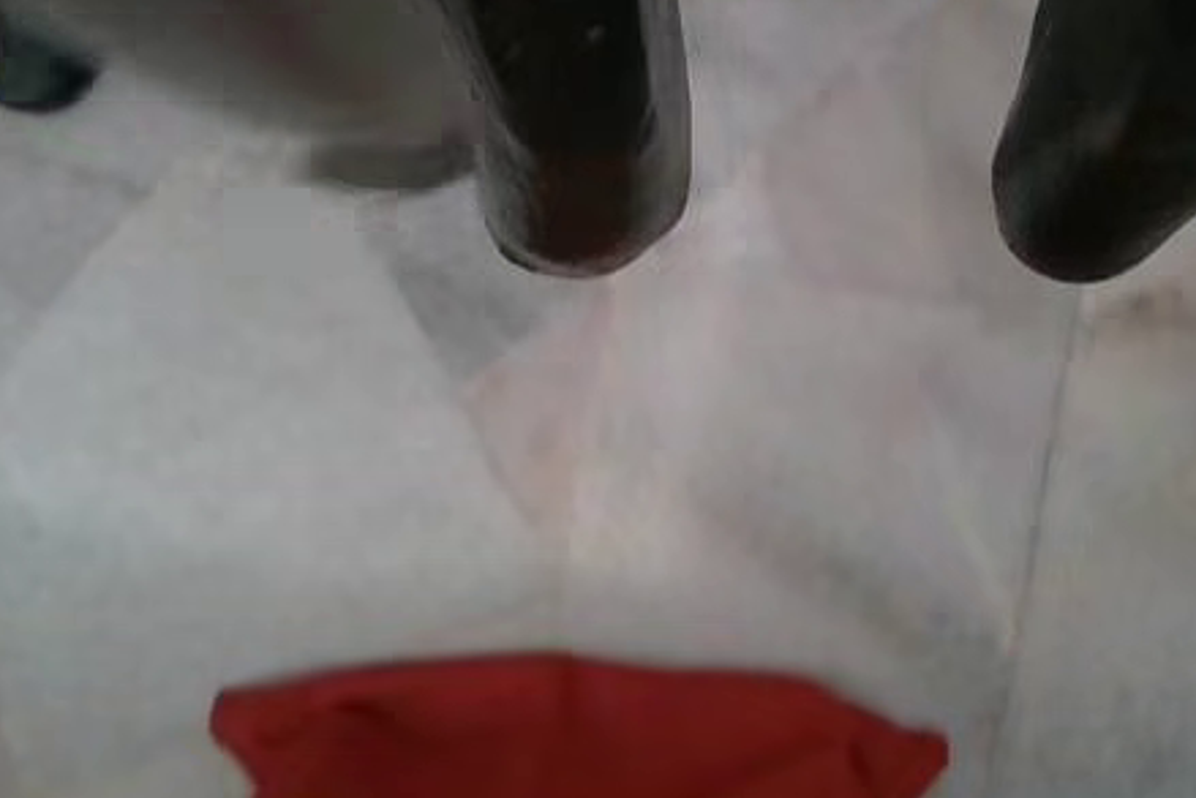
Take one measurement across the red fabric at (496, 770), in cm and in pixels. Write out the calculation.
Physical size: about 35.8 cm
Endpoints: (249, 770), (938, 770)
Size in pixels = 938 - 249 = 689 px
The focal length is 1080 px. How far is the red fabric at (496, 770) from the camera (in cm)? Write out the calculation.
Distance from the camera = focal length * physical size / size in pixels = 1080 * 35.8 / 689 = 56.1 cm
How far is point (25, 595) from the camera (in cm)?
56.5
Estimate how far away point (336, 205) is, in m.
0.588
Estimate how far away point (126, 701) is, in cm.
56.7
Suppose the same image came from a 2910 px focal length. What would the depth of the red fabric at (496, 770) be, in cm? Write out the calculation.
Distance from the camera = focal length * physical size / size in pixels = 2910 * 35.8 / 689 = 151.2 cm
